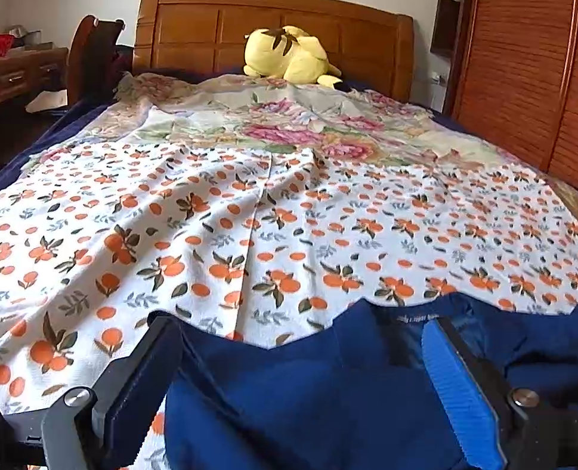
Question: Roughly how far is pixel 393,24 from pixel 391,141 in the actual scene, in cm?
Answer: The real-world distance between pixel 393,24 and pixel 391,141 is approximately 111.4 centimeters.

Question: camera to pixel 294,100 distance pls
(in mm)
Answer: Pixel 294,100 lies at roughly 1329 millimeters from the camera.

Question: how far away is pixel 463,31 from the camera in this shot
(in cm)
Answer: In camera coordinates, pixel 463,31 has a depth of 139.3 centimeters.

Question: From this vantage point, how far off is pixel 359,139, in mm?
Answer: Seen from the camera, pixel 359,139 lies at a depth of 980 millimeters.

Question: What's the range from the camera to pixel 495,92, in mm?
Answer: The distance from the camera to pixel 495,92 is 1270 millimeters.

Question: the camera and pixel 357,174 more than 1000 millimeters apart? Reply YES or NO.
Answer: NO

